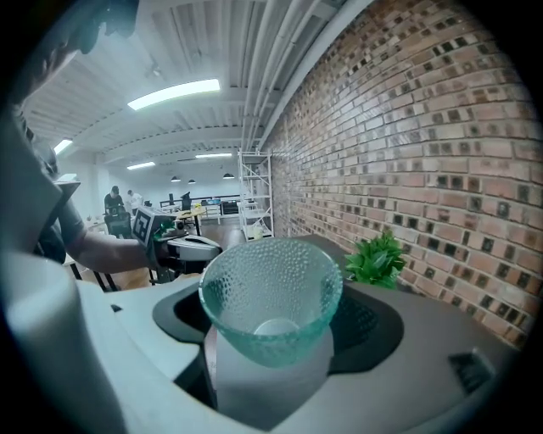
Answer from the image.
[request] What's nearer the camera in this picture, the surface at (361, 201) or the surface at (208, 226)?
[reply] surface at (361, 201)
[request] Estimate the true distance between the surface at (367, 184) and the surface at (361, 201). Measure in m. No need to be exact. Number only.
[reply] 0.11
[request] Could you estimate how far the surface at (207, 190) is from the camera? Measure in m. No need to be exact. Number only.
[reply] 4.79
